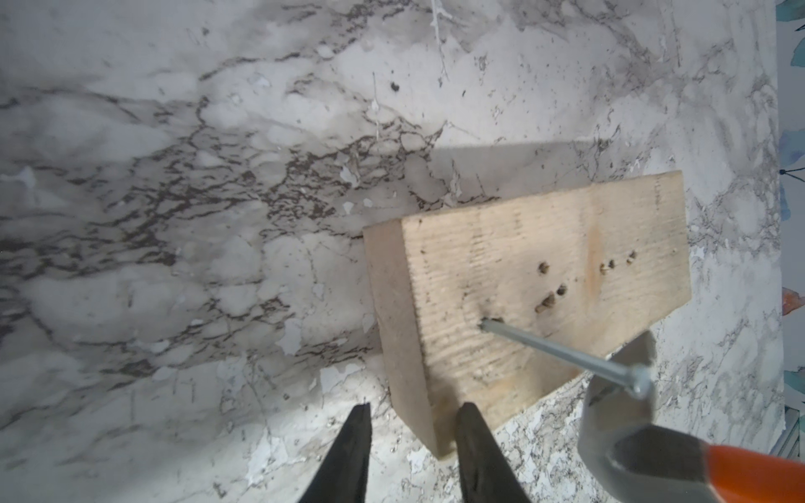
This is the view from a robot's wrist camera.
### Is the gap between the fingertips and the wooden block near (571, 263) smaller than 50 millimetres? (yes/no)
no

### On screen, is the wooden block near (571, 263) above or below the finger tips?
above

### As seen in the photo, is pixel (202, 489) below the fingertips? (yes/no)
yes

